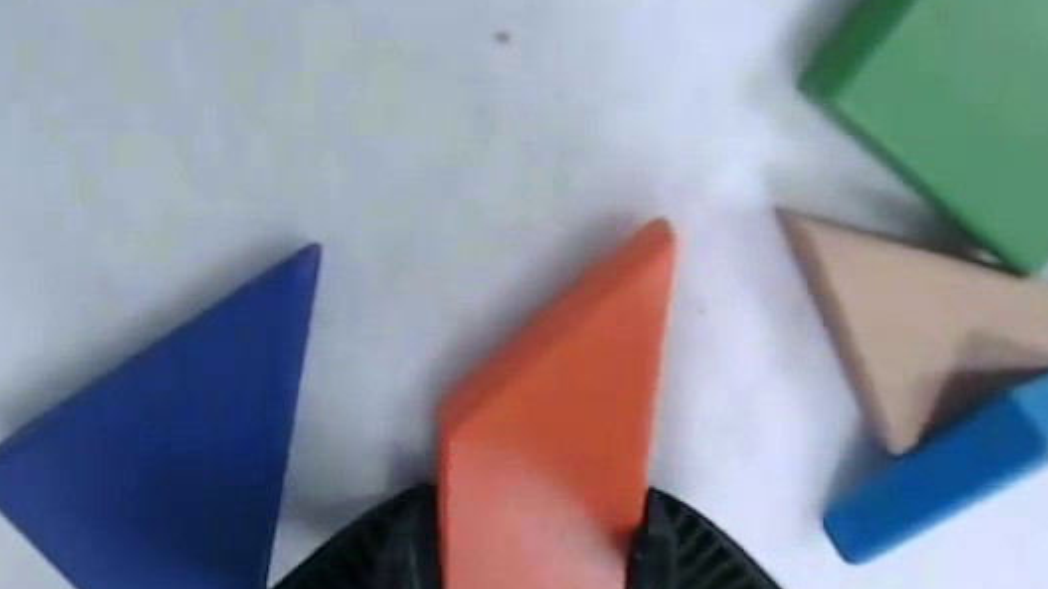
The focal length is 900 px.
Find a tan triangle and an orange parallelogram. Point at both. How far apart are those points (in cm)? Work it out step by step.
Tan triangle: pixel (919, 331), depth ≈ 12.2 cm
Orange parallelogram: pixel (541, 490), depth ≈ 12.9 cm
Gap across the image ≈ 5.5 cm
Depth gap = 12.9 - 12.2 = 0.7 cm
Straight-line distance = sqrt(gap across the image^2 + depth gap^2) = sqrt(5.5^2 + 0.7^2) = 5.5 cm
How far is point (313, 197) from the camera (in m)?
0.112
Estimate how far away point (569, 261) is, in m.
0.121
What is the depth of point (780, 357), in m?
0.131
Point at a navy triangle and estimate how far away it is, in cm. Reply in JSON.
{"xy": [166, 472], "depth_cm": 12.9}
